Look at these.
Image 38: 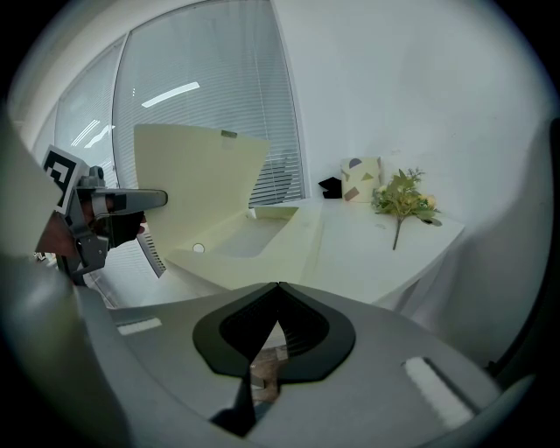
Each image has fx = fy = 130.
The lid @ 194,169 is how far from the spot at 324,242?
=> 29.2 centimetres
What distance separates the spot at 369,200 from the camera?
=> 47.7 centimetres
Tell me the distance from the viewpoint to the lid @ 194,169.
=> 19.1 centimetres
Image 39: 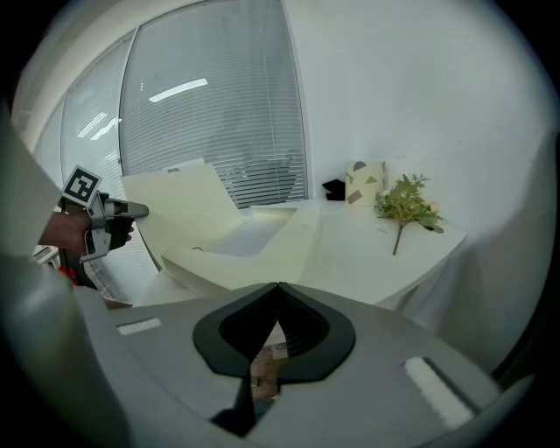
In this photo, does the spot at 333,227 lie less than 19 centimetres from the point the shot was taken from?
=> no
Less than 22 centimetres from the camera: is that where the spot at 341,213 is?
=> no
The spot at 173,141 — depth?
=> 51.4 centimetres
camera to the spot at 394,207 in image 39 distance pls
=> 31.8 centimetres
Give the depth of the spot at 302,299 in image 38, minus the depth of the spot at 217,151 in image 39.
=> -50.2 centimetres
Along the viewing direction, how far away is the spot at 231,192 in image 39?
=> 65.7 centimetres
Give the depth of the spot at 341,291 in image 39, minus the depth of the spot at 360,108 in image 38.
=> -29.9 centimetres
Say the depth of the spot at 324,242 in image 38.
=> 28.4 centimetres
